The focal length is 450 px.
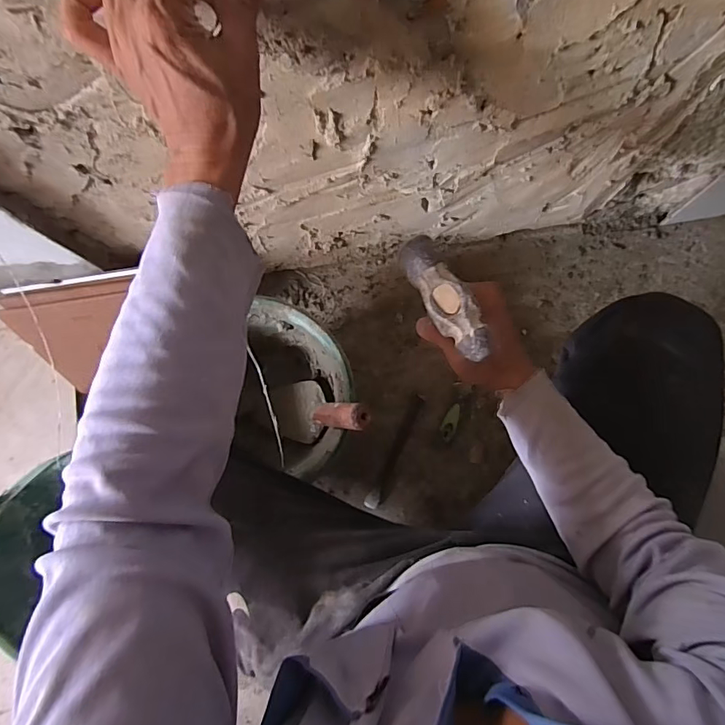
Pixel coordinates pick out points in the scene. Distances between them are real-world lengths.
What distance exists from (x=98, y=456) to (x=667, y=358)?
0.505 m

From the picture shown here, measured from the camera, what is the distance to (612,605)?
0.375m

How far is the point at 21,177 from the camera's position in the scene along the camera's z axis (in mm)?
480

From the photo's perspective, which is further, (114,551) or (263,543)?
(263,543)

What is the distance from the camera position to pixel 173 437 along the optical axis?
0.939 feet

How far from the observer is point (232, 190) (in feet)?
1.042

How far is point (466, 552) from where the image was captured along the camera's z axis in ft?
1.403

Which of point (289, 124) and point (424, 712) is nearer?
point (424, 712)

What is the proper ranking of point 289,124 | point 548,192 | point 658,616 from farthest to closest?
point 548,192, point 289,124, point 658,616

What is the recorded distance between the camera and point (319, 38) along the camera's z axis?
1.177ft

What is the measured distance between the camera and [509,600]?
13.17 inches

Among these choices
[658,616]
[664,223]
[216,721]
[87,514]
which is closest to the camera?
[216,721]

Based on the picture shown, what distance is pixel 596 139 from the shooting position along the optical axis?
0.541 m

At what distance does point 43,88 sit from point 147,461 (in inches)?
12.79

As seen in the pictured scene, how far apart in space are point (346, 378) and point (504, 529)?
0.885ft

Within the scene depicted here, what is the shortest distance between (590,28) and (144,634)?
52.8 cm

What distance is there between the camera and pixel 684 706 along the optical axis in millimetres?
193

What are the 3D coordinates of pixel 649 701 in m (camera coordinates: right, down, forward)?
(0.137, 0.161, 0.203)

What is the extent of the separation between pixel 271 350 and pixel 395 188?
0.348 meters

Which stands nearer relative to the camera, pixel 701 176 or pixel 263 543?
pixel 263 543

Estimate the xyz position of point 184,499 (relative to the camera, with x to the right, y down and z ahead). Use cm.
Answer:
(-10.9, 8.5, 29.0)

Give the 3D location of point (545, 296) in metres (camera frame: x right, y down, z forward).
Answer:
(0.331, -0.119, 0.793)

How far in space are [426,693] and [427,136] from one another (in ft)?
1.615
